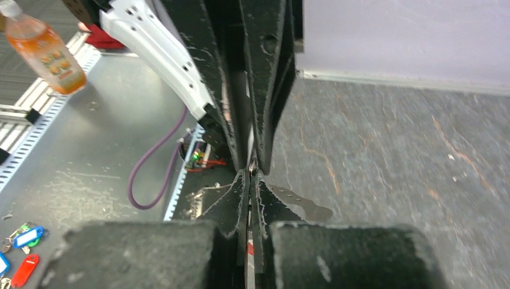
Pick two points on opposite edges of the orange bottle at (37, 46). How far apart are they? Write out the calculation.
True size ≈ 8.5 cm
Edge pixels: (23, 59), (54, 32)
Size in pixels = sqrt((54 - 23)^2 + (59 - 32)^2) = 41 px
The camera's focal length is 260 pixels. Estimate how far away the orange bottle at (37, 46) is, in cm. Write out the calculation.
Depth = focal length * true size / size in pixels = 260 * 8.5 / 41 = 53.9 cm
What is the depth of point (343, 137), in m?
0.53
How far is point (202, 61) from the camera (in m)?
0.14
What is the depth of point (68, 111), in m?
0.60
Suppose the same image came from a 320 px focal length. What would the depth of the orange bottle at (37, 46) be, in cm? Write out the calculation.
Depth = focal length * true size / size in pixels = 320 * 8.5 / 41 = 66.3 cm
